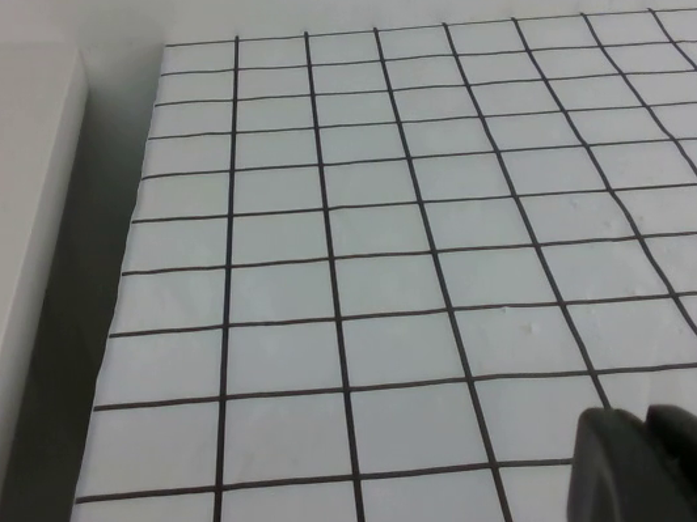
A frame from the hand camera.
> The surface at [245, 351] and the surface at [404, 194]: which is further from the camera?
surface at [404, 194]
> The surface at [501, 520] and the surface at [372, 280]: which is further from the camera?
surface at [372, 280]
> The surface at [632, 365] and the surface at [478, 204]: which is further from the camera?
surface at [478, 204]
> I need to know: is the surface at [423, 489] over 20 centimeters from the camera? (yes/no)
yes
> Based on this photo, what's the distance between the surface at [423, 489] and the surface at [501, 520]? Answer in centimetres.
2.8
